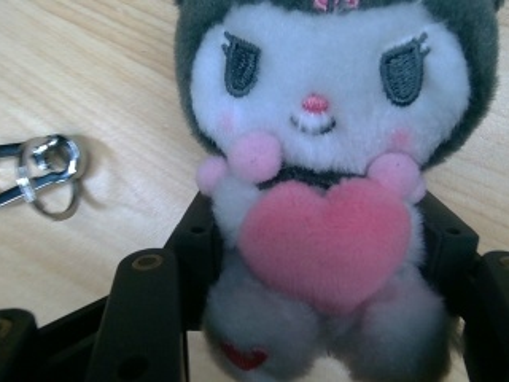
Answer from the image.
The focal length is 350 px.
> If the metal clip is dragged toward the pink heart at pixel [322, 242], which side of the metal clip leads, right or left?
right
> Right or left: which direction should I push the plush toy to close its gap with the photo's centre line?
left
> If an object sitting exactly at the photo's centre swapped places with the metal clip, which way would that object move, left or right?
left
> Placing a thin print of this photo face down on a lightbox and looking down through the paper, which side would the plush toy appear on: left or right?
left
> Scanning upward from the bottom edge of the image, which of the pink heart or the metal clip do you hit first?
the pink heart
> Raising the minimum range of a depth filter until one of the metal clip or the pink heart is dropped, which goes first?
the pink heart
